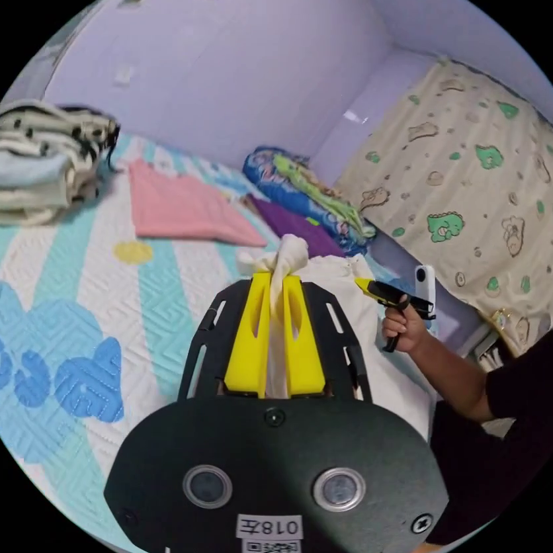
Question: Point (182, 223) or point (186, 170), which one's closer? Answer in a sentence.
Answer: Comparing how far point (186, 170) and point (182, 223) are from the camera, the nearer is point (182, 223).

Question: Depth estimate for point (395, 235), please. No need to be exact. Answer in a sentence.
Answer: The estimated depth of point (395, 235) from the camera is 1172 mm.

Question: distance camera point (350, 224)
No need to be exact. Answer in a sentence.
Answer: The estimated depth of point (350, 224) from the camera is 1028 mm.

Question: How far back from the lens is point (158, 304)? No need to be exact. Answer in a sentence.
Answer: Point (158, 304) lies at roughly 224 mm from the camera.

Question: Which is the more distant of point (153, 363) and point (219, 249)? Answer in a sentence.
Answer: Of the two, point (153, 363) and point (219, 249), the farther is point (219, 249).

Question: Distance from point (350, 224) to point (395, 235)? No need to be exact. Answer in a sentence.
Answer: Point (395, 235) and point (350, 224) are 449 mm apart.

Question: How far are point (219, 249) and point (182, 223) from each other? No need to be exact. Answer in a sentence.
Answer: Between point (219, 249) and point (182, 223), the distance is 101 mm.

